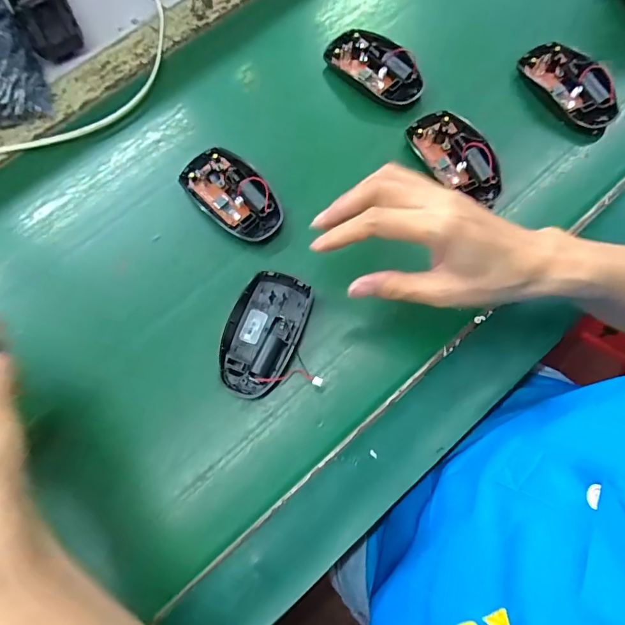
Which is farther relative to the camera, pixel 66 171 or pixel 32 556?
pixel 66 171

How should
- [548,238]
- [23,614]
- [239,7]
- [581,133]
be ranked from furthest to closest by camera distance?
[239,7] > [581,133] > [548,238] > [23,614]

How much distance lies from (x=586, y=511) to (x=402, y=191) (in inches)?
7.61

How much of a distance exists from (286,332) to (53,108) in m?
0.333

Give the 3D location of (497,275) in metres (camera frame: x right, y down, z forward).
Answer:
(0.114, -0.023, 0.265)

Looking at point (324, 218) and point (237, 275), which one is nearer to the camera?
point (324, 218)

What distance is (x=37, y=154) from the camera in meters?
0.414

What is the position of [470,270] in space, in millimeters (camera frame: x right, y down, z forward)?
(97, -26, 265)

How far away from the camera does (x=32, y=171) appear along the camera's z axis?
1.356 feet

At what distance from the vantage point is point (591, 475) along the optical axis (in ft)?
0.646

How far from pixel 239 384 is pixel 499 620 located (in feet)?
0.737

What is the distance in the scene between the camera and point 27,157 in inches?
16.31

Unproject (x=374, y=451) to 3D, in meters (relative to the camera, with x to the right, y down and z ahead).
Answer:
(0.047, 0.104, 0.324)

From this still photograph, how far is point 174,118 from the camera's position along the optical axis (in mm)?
423

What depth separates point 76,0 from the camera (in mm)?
503

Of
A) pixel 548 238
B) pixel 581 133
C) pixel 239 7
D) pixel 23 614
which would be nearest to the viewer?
pixel 23 614

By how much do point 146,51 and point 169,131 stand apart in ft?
0.348

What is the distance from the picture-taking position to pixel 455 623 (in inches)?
7.52

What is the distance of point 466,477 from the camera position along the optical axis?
27.0cm

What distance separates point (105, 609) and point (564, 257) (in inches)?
13.58

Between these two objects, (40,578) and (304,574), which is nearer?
(40,578)

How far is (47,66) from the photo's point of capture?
0.451 m

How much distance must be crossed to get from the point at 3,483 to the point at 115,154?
302mm
